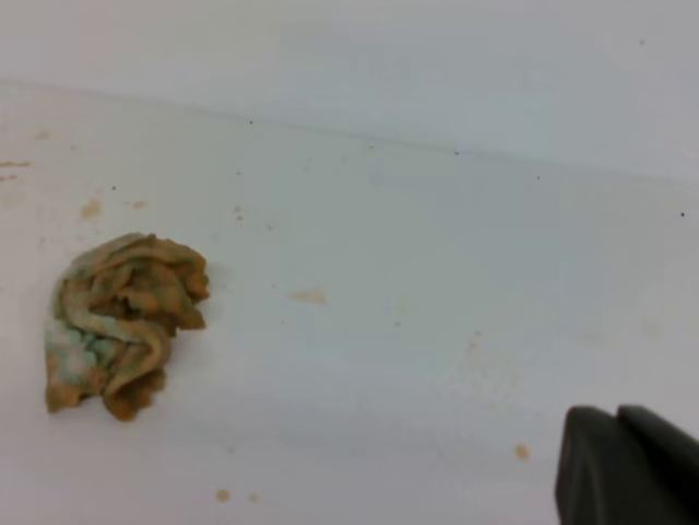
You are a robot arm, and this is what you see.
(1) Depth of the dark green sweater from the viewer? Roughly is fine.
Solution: The camera can't see the dark green sweater from here.
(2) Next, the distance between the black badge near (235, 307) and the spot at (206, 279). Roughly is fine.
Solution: I can't see the black badge here.
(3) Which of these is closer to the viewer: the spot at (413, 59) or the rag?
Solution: The rag
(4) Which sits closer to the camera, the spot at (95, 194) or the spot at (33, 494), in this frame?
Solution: The spot at (33, 494)
